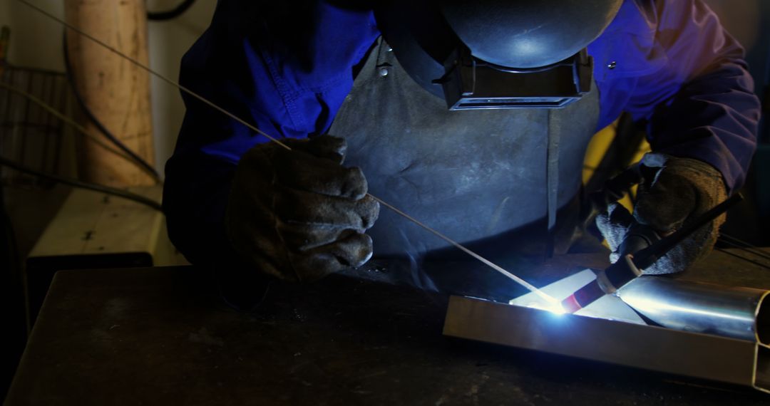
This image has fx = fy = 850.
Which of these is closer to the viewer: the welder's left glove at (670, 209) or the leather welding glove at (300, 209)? the leather welding glove
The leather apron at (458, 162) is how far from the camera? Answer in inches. 36.0 inches
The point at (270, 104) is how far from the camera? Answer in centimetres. 81.8 centimetres
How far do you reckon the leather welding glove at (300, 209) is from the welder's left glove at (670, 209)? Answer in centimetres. 38.0 centimetres
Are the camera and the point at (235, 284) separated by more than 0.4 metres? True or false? true
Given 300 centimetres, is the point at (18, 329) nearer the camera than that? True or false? true
